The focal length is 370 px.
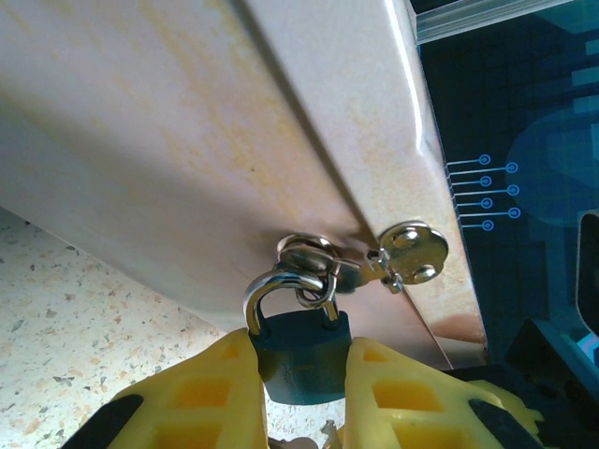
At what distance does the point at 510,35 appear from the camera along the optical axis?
0.600 m

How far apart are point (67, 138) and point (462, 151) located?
0.661m

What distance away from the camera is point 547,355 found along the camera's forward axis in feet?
0.430

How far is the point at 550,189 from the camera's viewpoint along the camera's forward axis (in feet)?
1.826

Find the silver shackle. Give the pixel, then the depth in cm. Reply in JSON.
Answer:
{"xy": [270, 285], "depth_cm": 7.6}

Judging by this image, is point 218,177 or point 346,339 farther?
point 346,339

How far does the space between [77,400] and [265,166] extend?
117 millimetres

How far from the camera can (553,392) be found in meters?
0.119

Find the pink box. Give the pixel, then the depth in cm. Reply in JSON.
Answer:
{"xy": [215, 122], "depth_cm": 4.9}

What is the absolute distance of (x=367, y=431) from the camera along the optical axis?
5.8 cm

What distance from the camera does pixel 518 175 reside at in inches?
22.86

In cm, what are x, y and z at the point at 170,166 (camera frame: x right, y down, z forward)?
(-2.2, -1.0, 6.1)

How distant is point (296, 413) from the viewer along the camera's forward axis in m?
0.235

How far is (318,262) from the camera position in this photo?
0.245ft

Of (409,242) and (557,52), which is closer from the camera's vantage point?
(409,242)

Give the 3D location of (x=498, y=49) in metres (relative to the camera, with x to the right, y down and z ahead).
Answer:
(0.336, -0.295, 0.608)

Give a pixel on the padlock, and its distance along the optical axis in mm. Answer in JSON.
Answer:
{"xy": [301, 367], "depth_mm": 81}

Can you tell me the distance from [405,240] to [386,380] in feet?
0.089

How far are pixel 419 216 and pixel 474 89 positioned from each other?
0.671 metres

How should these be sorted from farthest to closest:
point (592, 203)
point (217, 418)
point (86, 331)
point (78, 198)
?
point (592, 203) → point (86, 331) → point (78, 198) → point (217, 418)
